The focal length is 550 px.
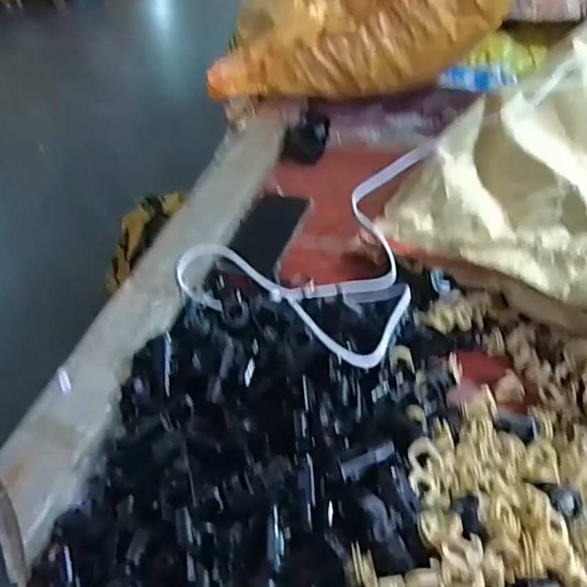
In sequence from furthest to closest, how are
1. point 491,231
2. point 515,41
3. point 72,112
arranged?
1. point 72,112
2. point 515,41
3. point 491,231

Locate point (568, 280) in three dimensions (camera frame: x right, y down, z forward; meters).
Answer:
(0.250, -0.012, 0.503)

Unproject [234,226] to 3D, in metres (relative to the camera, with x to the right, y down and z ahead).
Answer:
(-0.077, -0.088, 0.720)

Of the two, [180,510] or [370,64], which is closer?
[180,510]

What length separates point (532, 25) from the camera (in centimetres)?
102.3

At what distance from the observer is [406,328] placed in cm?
53.8

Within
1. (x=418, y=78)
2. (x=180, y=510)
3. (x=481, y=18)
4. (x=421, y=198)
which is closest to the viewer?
(x=180, y=510)

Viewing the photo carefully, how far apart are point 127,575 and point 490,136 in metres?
0.61

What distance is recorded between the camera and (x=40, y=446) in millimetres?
460

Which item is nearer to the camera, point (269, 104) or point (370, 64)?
point (370, 64)

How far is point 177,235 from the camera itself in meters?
0.68

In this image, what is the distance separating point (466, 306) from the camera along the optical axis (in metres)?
0.58

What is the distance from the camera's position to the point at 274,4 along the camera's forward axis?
34.12 inches

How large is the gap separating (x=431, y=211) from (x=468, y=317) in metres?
0.14

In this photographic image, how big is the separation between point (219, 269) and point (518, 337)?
0.34m

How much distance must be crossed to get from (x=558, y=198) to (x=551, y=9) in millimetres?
621

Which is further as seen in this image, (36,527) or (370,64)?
(370,64)

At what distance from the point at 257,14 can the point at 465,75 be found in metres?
0.43

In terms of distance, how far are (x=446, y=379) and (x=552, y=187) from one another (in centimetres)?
23.2

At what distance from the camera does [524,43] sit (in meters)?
1.03

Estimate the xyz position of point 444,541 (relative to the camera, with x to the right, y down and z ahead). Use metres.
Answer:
(0.100, 0.165, 0.367)

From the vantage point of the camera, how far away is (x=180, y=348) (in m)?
0.51

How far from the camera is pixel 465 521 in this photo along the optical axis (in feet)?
1.24
